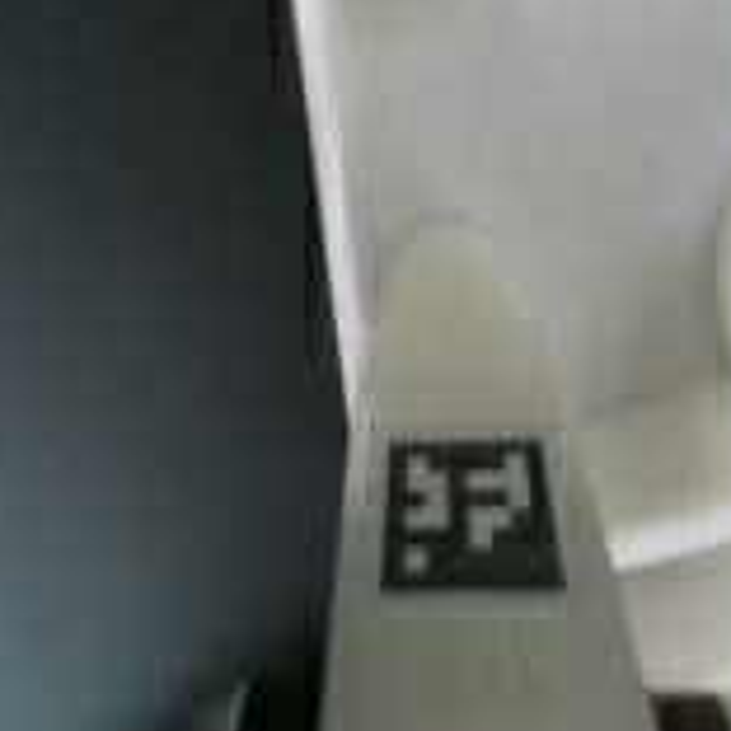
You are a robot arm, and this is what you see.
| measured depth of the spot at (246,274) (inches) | 5.9 |
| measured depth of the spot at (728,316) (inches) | 5.4 |
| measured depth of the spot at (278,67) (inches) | 5.5 |
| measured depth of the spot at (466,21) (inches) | 5.2 |
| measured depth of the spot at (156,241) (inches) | 5.8 |
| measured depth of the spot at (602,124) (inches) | 5.4 |
